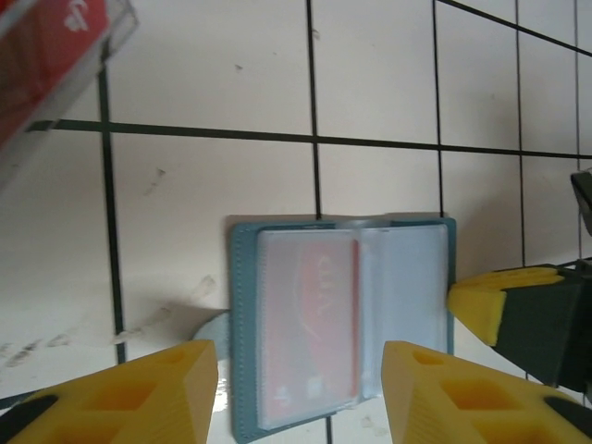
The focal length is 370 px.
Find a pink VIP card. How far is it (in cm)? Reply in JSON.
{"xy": [307, 364], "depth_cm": 18.2}
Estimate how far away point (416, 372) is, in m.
0.072
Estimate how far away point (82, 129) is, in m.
0.140
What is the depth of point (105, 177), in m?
0.144
